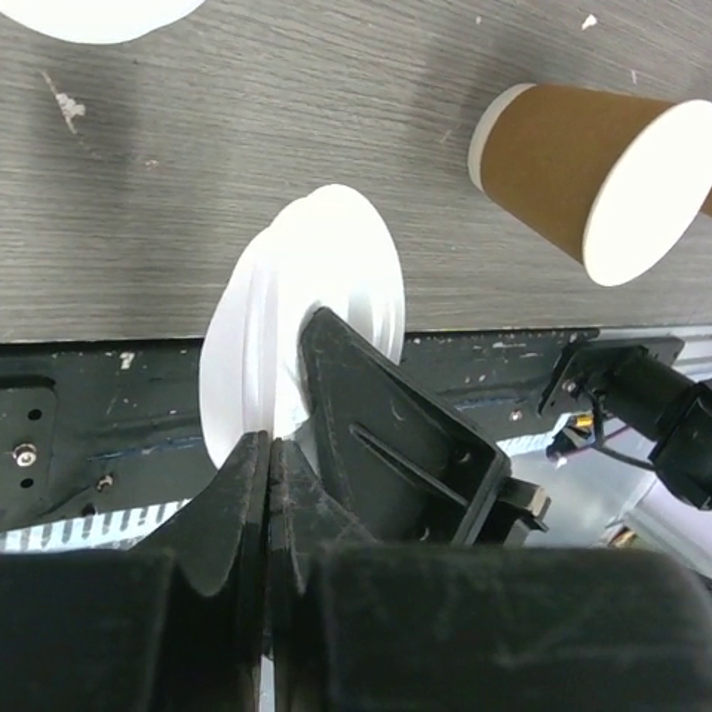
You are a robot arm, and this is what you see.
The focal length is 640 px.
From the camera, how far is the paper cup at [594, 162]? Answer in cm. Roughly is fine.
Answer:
28 centimeters
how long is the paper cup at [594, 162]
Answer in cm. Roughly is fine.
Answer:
11 centimeters
